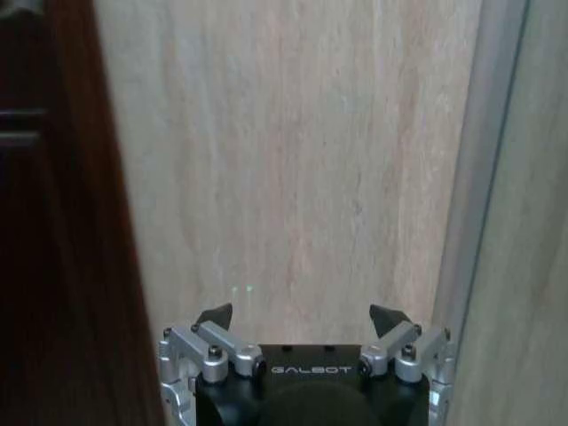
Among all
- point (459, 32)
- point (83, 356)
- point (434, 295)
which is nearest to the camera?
point (459, 32)

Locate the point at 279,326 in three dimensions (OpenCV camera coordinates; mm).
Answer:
(-17, 142, 501)

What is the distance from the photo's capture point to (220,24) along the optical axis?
1.226 ft

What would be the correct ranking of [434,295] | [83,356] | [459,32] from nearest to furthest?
1. [459,32]
2. [434,295]
3. [83,356]

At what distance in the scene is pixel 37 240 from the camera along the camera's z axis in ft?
1.87

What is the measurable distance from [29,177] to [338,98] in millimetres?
580

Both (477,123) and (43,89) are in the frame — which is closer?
(477,123)

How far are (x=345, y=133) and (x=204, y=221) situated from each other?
0.24 metres

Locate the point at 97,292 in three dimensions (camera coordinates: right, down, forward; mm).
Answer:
(-411, 120, 605)

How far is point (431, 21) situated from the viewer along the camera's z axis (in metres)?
0.37

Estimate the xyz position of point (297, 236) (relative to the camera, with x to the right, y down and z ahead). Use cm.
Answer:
(1.4, 2.2, 45.5)

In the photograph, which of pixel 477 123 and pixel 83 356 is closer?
pixel 477 123

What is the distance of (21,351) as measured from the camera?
654mm

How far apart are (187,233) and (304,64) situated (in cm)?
26.2

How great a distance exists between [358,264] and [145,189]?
1.133 feet

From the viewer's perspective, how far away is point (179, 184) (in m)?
0.43

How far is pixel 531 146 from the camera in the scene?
0.37 metres

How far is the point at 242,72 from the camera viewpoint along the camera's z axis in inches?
15.35

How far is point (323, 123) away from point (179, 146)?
8.30 inches

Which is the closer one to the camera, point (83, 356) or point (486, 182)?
point (486, 182)

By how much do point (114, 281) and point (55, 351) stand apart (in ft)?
1.19

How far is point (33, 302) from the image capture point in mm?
614

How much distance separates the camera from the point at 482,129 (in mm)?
379
